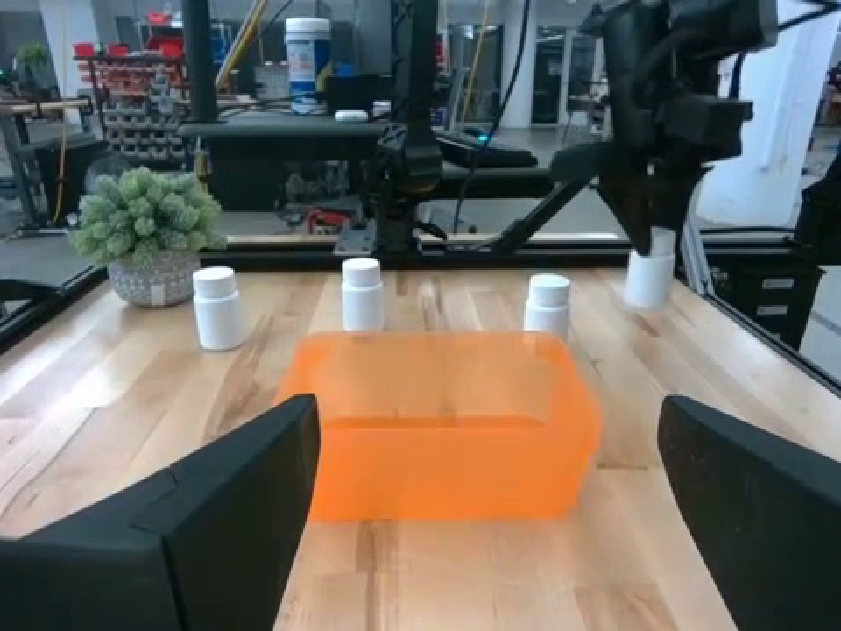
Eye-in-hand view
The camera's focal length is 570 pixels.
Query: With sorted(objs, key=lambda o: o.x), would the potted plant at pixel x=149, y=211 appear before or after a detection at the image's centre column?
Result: before
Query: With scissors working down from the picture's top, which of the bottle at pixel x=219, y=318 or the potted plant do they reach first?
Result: the potted plant
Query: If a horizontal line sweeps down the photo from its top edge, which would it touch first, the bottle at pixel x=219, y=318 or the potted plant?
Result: the potted plant
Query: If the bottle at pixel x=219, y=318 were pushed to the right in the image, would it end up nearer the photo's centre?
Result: yes
